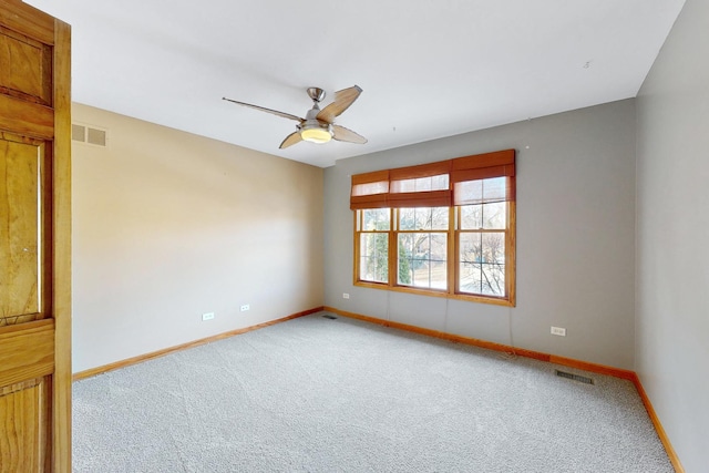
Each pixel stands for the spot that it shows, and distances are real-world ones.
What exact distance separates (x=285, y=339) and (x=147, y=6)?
11.7ft

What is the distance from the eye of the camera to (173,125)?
3.59 meters

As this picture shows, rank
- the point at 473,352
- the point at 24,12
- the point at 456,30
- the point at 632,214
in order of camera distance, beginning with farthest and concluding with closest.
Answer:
the point at 473,352 → the point at 632,214 → the point at 456,30 → the point at 24,12

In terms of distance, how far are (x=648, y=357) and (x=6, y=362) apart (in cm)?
382

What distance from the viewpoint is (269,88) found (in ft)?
8.80

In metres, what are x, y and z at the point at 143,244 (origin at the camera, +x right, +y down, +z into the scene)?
(-2.39, 0.09, 3.41)

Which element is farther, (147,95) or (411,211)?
(411,211)

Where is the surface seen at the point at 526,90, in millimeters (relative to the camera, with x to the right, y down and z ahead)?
(1568, -1331, 2748)

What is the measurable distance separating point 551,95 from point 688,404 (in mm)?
2560

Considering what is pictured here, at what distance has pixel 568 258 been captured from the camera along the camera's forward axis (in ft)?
10.6

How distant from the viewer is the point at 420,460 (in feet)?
6.23

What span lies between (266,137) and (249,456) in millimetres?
3465

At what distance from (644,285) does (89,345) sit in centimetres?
521

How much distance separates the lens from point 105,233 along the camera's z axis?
3.13 meters

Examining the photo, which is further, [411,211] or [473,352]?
[411,211]

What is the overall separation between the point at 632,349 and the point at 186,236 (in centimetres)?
497

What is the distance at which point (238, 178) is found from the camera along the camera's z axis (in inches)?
170

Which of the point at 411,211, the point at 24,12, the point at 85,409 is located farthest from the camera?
the point at 411,211

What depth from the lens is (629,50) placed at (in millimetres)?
2164

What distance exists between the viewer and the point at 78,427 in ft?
7.23

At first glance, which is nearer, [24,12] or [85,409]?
[24,12]

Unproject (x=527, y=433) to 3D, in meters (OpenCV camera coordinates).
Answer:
(1.23, 1.40, 2.14)

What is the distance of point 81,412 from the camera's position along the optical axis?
238 cm
